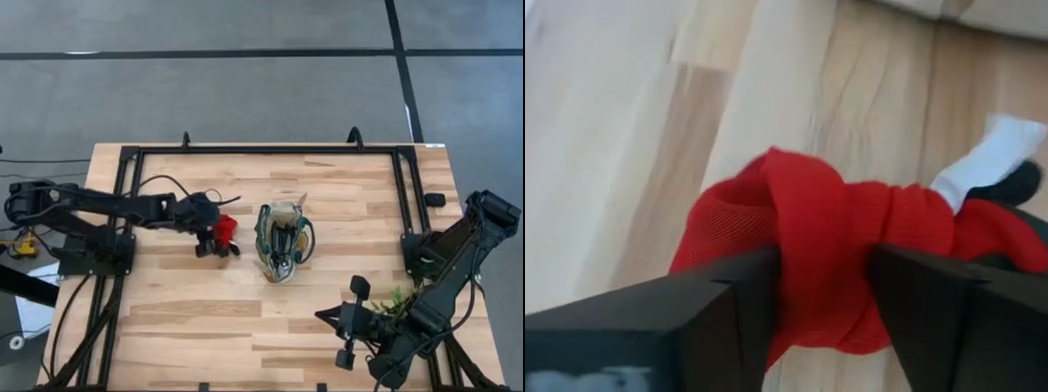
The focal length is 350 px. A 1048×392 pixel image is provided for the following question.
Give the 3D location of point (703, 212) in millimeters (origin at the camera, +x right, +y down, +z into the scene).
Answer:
(-23, 4, 100)

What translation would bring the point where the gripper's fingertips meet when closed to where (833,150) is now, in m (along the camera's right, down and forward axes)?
(0.010, -0.042, 0.060)

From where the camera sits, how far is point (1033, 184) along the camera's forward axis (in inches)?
5.19

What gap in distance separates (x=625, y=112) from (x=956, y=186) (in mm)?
160

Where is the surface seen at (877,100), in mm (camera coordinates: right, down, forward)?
(46, -48, 175)

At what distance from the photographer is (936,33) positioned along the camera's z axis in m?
0.184

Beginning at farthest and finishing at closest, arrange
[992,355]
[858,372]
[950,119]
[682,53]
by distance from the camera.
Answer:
[682,53] → [950,119] → [858,372] → [992,355]

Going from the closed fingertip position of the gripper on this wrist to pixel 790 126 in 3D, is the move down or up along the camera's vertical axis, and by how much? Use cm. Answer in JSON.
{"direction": "up", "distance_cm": 5.4}

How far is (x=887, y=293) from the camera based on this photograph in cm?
8.8

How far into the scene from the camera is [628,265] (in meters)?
0.160

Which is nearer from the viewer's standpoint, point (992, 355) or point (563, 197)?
point (992, 355)

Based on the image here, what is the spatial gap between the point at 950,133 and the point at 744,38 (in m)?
0.118

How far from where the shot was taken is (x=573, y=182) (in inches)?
6.84

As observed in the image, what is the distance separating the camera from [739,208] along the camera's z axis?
98mm

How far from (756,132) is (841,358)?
0.360ft

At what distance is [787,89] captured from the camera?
0.180 m

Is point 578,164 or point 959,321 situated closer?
point 959,321

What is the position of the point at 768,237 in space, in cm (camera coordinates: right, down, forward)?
(-0.5, 1.1, 9.6)

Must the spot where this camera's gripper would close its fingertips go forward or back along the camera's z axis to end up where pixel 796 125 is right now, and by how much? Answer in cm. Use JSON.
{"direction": "forward", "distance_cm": 6.5}

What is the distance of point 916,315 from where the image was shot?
7.3 cm

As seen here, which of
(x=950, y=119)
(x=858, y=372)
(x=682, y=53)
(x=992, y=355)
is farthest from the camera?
(x=682, y=53)

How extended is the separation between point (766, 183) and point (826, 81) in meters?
0.097

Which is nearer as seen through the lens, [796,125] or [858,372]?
[858,372]

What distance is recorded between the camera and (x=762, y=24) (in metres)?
0.193

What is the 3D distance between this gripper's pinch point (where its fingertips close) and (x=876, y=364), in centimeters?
6.3

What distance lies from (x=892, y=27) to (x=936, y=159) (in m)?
0.078
